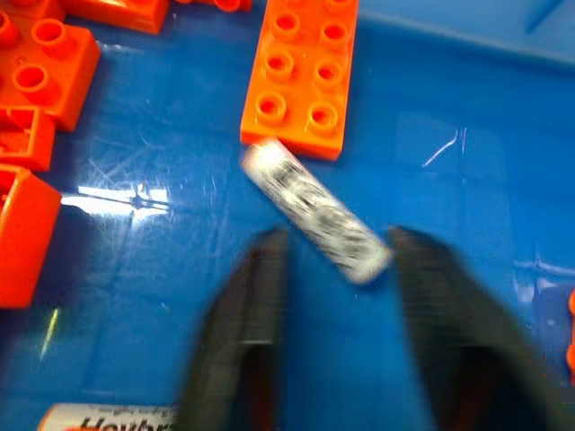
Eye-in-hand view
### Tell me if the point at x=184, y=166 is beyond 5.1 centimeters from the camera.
yes

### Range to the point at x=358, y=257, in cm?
9.7 centimeters

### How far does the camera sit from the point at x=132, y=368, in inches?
3.7 inches

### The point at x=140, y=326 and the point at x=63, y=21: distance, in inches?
4.2 inches

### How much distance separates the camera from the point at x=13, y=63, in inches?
4.1 inches

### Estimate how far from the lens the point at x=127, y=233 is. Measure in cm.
10.4 centimeters

